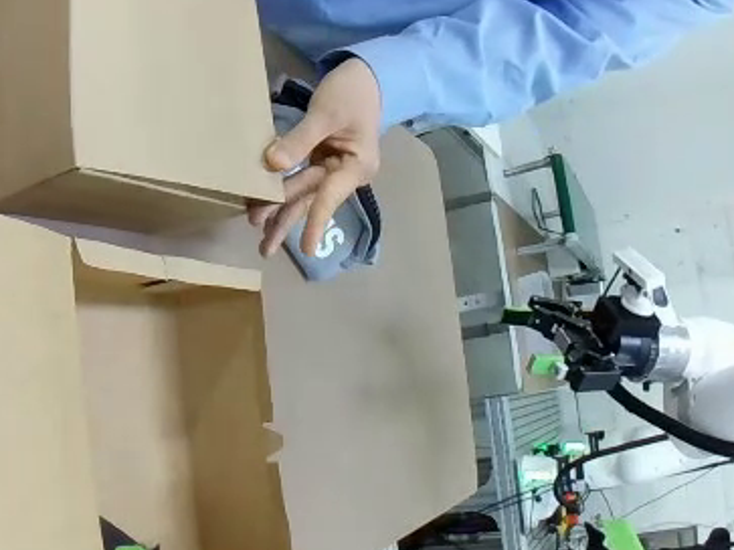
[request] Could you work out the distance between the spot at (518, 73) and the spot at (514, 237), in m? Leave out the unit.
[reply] 1.98
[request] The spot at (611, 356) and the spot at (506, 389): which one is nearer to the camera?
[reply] spot at (611, 356)
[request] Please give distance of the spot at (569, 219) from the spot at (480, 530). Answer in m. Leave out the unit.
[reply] 1.10
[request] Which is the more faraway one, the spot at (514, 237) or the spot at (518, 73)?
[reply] spot at (514, 237)
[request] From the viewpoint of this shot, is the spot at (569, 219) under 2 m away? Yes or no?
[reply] No.
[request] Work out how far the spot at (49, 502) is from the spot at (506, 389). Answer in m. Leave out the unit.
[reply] 2.17
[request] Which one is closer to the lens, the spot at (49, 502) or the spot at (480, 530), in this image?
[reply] spot at (49, 502)
